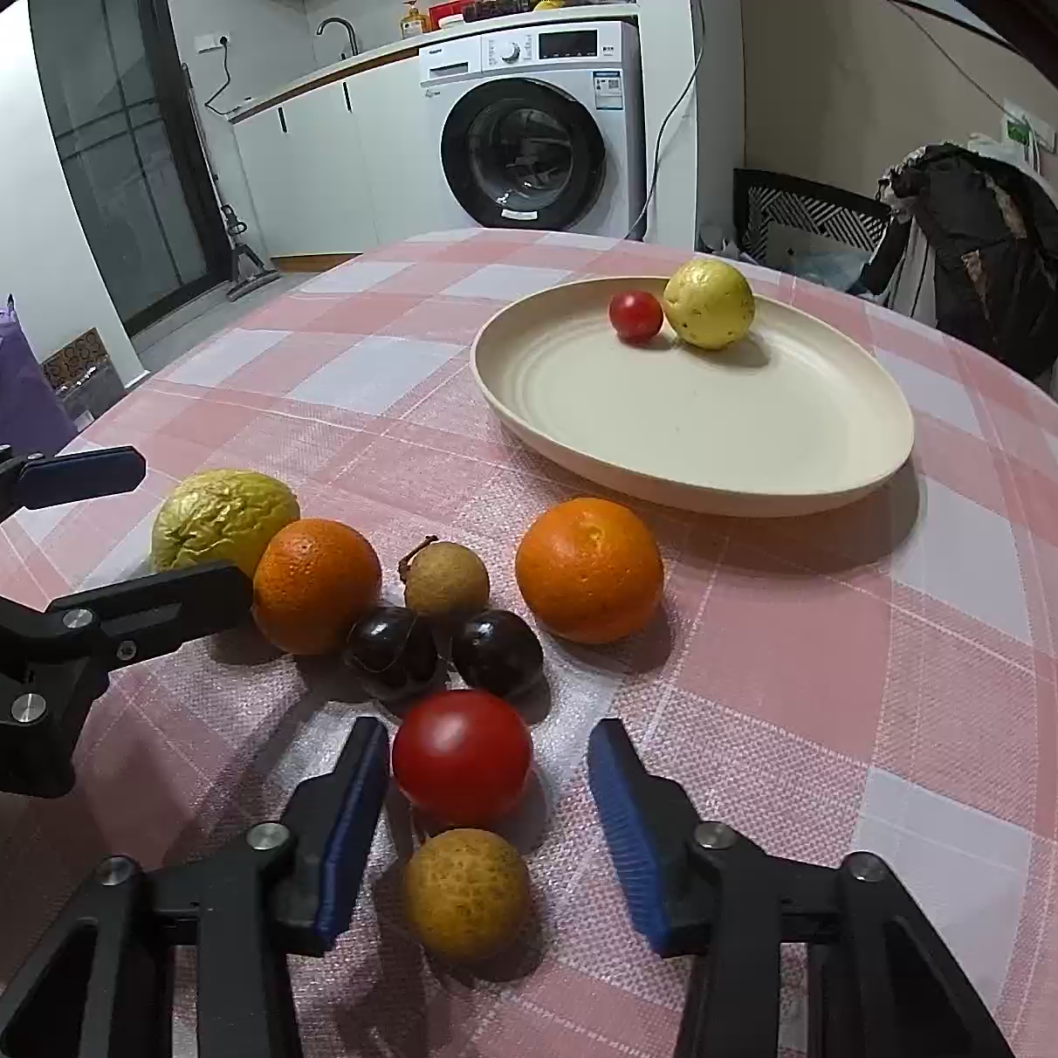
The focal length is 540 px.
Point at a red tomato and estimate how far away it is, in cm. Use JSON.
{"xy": [463, 750], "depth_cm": 10.4}
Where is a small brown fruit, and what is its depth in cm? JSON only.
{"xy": [443, 577], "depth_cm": 13.8}
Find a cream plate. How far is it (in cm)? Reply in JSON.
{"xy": [783, 423], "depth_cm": 19.5}
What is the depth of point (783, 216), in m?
1.109
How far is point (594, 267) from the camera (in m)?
0.343
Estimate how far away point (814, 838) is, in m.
0.103
